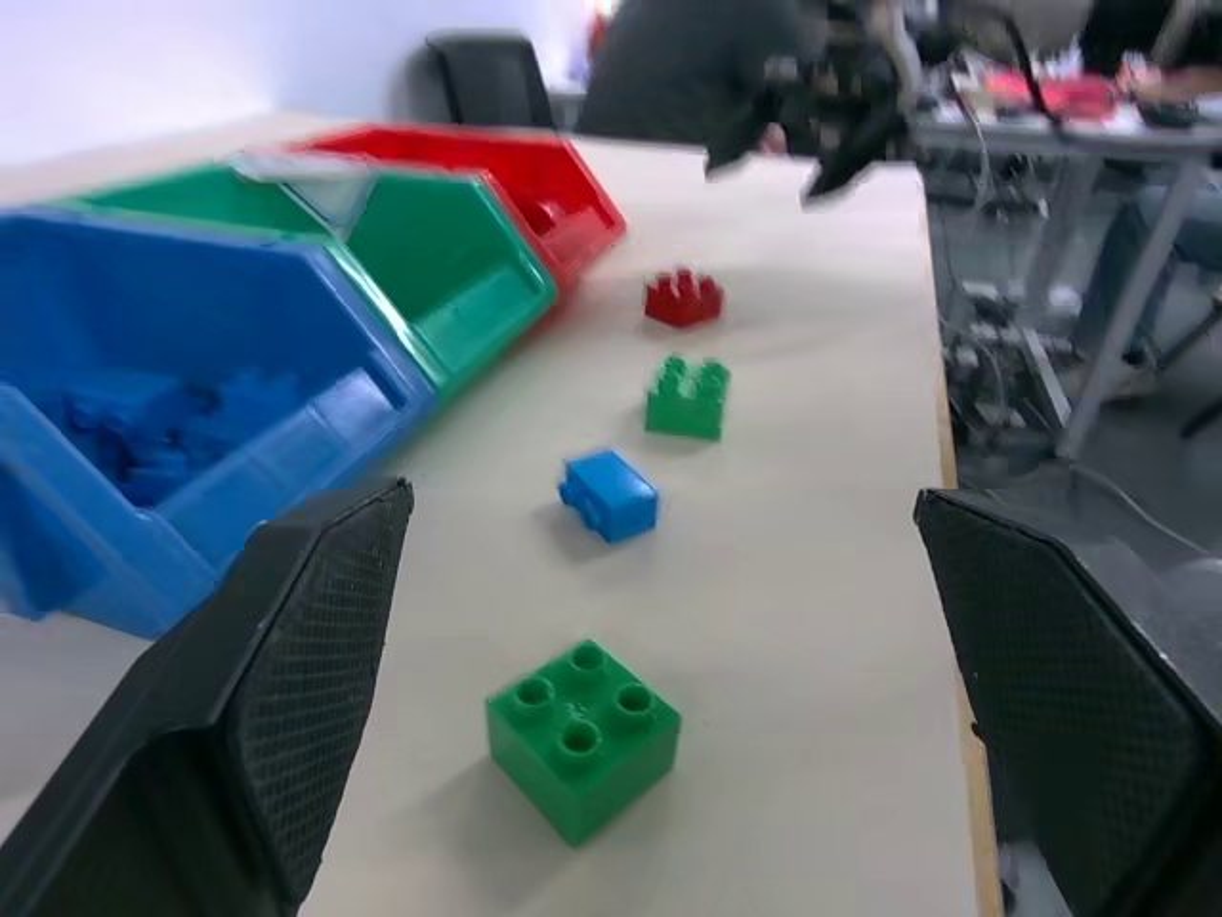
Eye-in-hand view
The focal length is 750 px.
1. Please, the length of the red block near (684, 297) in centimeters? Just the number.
4.2
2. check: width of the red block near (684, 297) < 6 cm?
yes
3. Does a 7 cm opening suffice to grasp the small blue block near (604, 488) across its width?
yes
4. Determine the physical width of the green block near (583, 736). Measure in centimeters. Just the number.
3.7
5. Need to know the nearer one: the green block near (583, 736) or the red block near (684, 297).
green block
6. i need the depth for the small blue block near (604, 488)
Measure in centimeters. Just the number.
25.1
